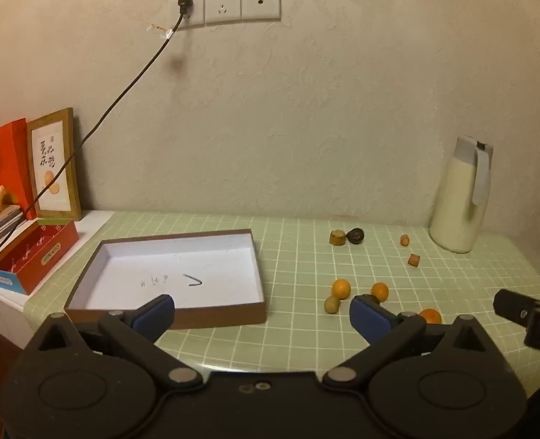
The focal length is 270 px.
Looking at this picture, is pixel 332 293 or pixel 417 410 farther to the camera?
pixel 332 293

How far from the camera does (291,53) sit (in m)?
0.525

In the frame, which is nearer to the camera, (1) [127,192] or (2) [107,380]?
(2) [107,380]

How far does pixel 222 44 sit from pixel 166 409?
0.662m

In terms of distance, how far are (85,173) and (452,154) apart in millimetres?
1062

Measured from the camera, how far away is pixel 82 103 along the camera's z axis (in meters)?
0.602

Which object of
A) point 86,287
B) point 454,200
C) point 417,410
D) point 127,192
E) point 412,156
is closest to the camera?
point 417,410

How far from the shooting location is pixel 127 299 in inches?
16.27

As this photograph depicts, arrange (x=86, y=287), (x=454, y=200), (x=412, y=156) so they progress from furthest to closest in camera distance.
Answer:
(x=412, y=156)
(x=454, y=200)
(x=86, y=287)

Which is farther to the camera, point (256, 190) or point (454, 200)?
point (256, 190)

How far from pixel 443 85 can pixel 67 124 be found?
1.005 metres

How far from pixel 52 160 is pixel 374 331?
3.035 feet

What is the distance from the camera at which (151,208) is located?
28.92 inches

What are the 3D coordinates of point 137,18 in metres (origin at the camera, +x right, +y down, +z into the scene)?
(-0.335, -0.525, 0.490)

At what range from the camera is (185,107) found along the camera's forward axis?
0.601 metres

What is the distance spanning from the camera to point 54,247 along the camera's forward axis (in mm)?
486

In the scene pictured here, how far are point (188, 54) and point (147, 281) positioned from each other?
51.7 centimetres

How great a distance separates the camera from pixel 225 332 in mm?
368

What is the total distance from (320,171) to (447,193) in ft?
1.039

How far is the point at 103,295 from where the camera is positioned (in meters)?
0.417

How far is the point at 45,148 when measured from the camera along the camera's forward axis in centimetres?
62.0

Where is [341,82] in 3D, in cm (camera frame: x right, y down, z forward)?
(16.2, -31.0, 54.3)

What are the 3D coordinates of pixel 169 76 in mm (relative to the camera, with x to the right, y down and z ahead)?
(-242, -353, 566)
